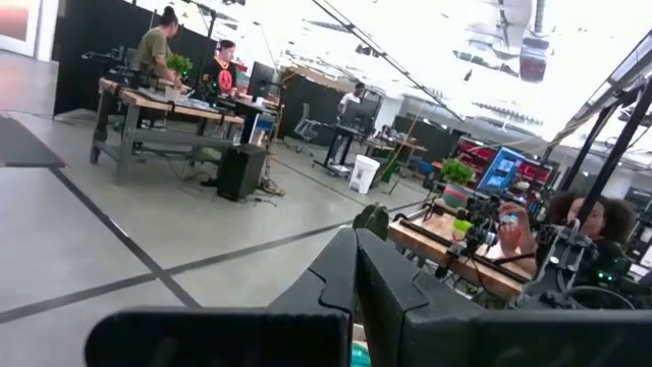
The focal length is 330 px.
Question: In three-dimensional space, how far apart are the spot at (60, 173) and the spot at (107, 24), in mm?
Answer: Around 2075mm.

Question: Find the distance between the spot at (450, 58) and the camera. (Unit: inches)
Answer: Around 180in.

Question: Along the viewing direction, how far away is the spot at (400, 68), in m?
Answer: Around 4.82m.

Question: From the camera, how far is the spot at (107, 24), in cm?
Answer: Around 385cm.

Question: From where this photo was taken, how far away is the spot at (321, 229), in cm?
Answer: Around 348cm.

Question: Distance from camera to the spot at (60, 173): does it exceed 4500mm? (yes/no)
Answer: No.

